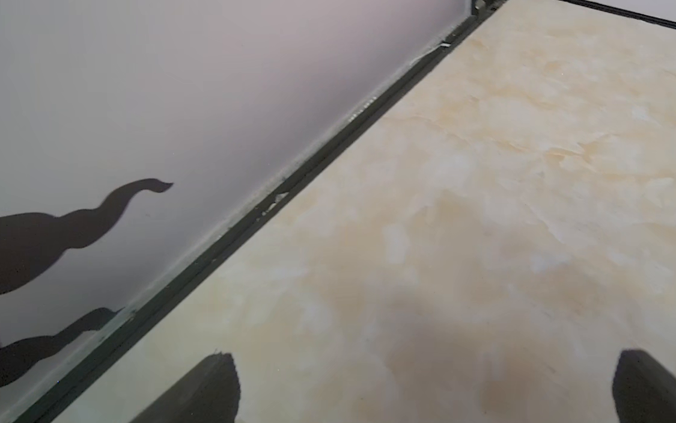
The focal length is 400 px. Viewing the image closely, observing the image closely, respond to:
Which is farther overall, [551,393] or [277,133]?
[277,133]

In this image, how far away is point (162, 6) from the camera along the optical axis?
0.241 metres

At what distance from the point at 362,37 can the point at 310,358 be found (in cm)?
25.8

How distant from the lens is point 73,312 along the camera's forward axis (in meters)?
0.298

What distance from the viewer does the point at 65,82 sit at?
0.233m

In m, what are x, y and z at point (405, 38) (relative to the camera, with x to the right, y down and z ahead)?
(0.071, -0.169, 0.398)

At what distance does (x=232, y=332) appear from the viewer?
236 millimetres

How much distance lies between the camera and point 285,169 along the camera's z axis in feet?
1.193

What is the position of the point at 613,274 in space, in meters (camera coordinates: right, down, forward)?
(0.150, 0.033, 0.200)

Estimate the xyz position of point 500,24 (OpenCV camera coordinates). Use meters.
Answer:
(0.161, -0.172, 0.357)

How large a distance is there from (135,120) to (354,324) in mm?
171

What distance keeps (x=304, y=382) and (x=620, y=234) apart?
187 mm

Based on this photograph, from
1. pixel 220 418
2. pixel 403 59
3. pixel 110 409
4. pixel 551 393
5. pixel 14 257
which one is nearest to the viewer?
pixel 220 418

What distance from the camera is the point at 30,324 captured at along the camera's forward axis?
284mm

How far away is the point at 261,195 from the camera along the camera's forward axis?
356mm

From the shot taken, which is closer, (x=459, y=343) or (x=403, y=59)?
(x=459, y=343)

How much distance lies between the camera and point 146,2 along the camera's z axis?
236 millimetres

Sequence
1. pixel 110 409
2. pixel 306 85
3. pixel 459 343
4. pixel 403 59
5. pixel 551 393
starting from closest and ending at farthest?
pixel 551 393 < pixel 459 343 < pixel 110 409 < pixel 306 85 < pixel 403 59

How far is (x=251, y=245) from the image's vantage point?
0.872 ft

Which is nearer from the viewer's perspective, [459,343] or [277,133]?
[459,343]

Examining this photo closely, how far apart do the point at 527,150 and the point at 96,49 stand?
26.3 cm

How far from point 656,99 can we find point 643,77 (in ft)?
0.090

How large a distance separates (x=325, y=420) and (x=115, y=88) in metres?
0.198
